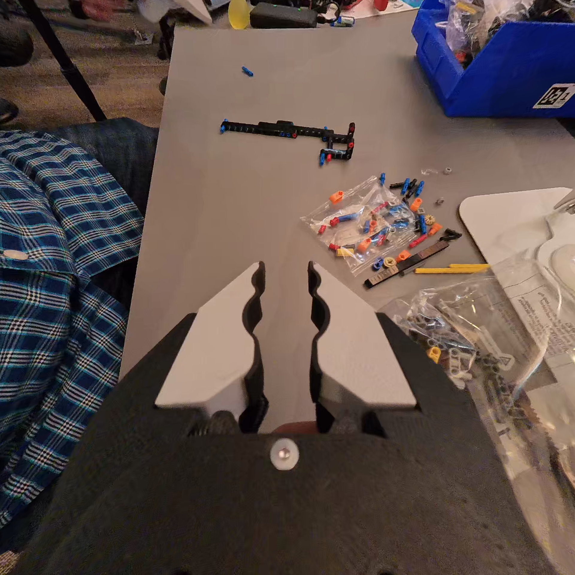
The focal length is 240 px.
the spot at pixel column 459, row 329 z-depth = 216 mm
the spot at pixel column 184, row 349 depth value = 77 mm
farther object (the spot at pixel column 57, row 7 | the spot at pixel column 162, row 213) = The spot at pixel column 57, row 7
greater camera distance (the spot at pixel column 95, row 382, the spot at pixel column 383, row 250) = The spot at pixel column 383, row 250
